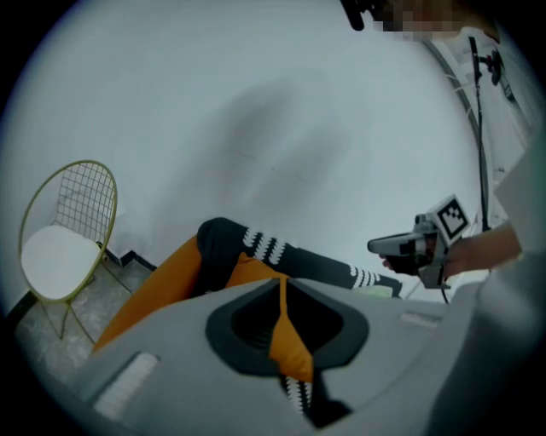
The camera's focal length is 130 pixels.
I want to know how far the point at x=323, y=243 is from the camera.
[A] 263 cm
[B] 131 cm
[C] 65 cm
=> C
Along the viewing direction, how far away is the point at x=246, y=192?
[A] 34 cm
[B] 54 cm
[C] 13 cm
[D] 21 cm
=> B
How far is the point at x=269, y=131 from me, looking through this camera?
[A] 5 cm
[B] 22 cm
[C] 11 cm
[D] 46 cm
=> D
